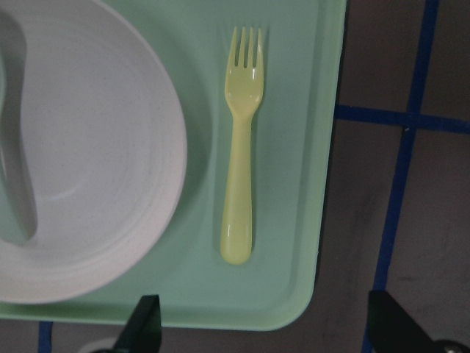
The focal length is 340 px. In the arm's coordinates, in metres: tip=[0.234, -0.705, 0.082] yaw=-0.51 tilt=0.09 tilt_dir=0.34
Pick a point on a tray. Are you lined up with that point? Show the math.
Tray: pixel (263, 293)
Going straight down, the gripper lands at: (248, 256)
Offset right in the picture ~ 0.011 m
Offset up in the picture ~ -0.029 m
Picture right, in the arm's axes = (cos(yaw), sin(yaw)) = (cos(-0.51), sin(-0.51)) = (0.873, -0.488)
Picture up, in the arm's axes = (-sin(yaw), cos(yaw)) = (0.488, 0.873)
Move = offset right * picture right + offset up * picture up = 0.011 * (0.873, -0.488) + (-0.029) * (0.488, 0.873) = (-0.005, -0.031) m
Target = tip + move = (0.234, -0.705) + (-0.005, -0.031) = (0.229, -0.736) m
Length of the move = sqrt((-0.005)**2 + (-0.031)**2) = 0.031 m
Lined up (within 0.02 m)? 0.031 >= 0.02, so no
